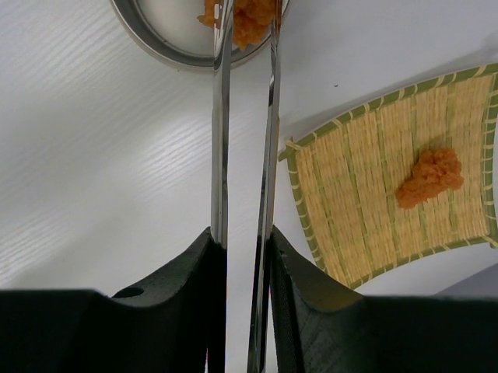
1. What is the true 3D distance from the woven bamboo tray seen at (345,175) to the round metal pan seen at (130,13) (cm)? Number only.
23
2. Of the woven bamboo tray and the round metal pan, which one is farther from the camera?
woven bamboo tray
